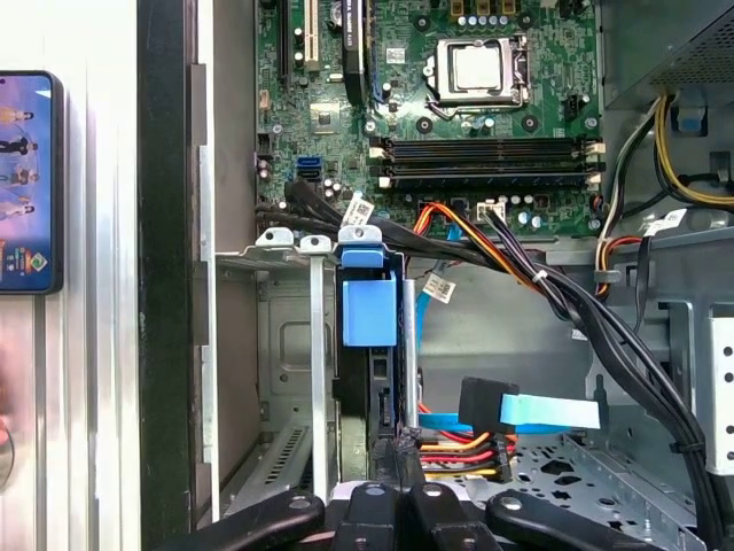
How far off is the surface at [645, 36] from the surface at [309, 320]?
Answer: 288 mm
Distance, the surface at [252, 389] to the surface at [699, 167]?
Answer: 357 mm
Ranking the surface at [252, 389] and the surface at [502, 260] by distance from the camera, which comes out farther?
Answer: the surface at [252, 389]
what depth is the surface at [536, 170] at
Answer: 311 mm
